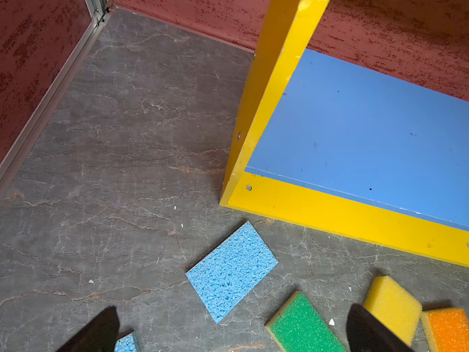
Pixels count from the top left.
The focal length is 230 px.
- forward gap from fingertips along the gripper's axis to the blue sponge near (226,274): 18 cm
- forward gap from fingertips along the gripper's axis to the yellow sponge near (391,304): 18 cm
- the yellow sponge near (391,304) offset from gripper (L/R): 24 cm right
